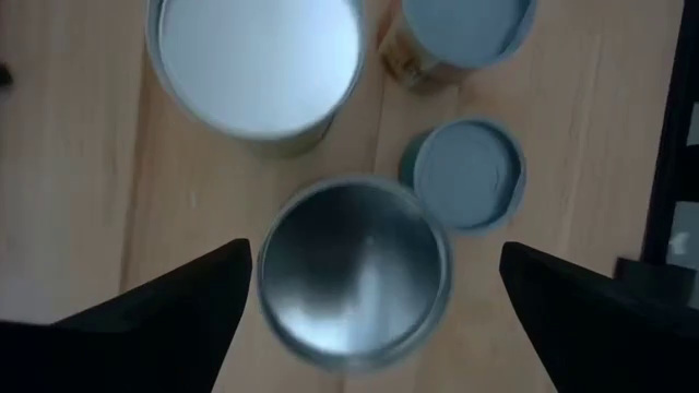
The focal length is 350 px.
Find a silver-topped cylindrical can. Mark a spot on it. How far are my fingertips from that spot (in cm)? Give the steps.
Where the fingertips would meet: at (384, 261), depth ≈ 11.0 cm
Silver-topped cylindrical can: at (355, 270), depth ≈ 12.1 cm
Forward = object depth - fingertip depth = 12.1 - 11.0 = 1.1 cm
Right of the fingertips ≈ -0.9 cm
Down from the fingertips ≈ 0.5 cm
Straight-line distance = √(forward² + right² + down²) = √(1.1² + (-0.9)² + 0.5²) = 1.5 cm
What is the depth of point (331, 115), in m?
0.123
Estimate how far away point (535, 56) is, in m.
0.229
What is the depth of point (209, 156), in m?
0.208
